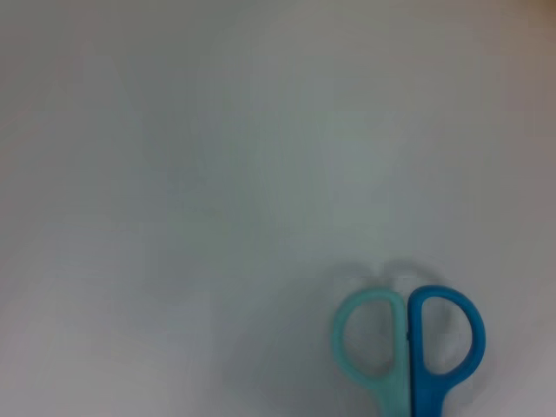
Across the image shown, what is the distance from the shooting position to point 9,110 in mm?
217

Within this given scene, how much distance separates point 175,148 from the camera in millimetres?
213

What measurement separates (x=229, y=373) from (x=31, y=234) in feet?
0.31

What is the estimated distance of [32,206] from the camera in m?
0.21

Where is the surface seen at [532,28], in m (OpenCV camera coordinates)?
(0.101, -0.074, 0.217)

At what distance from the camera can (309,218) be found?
0.21 metres

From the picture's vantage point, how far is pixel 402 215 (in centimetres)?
20.7

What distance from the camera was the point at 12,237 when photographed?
208 millimetres

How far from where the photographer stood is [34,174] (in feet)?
0.69

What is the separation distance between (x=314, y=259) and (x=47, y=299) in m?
0.10

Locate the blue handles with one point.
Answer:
(408, 343)

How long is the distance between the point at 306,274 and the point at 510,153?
0.309 feet

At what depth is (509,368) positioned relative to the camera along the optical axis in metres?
0.20

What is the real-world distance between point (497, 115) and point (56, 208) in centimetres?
17.9

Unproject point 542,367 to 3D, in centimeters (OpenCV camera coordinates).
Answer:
(9.7, 6.0, 20.0)
